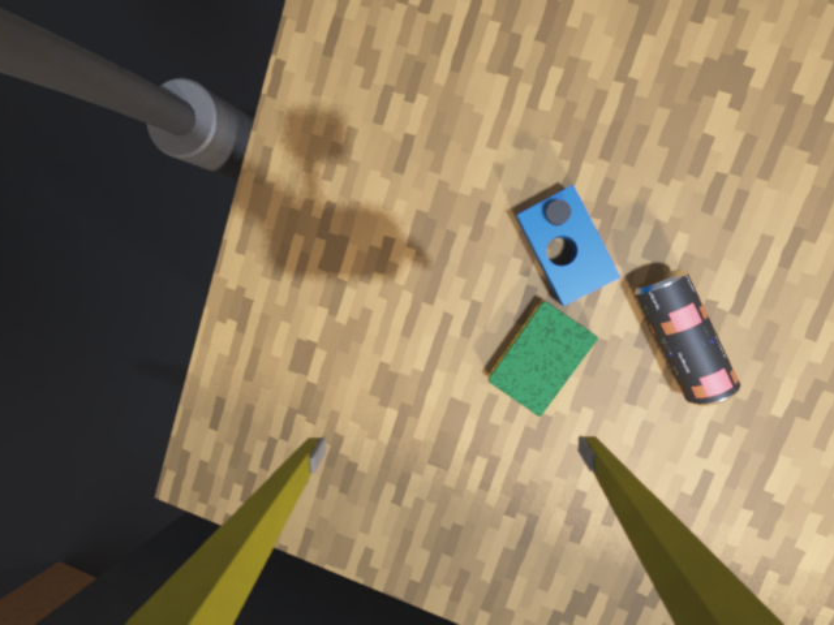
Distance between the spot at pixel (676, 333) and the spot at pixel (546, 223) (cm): 16.9cm
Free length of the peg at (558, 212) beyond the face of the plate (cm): 1.3cm
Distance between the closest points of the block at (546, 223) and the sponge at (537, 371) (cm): 0.6cm
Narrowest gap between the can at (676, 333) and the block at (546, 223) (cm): 2.2cm
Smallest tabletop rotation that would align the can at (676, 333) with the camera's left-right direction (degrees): 63 degrees
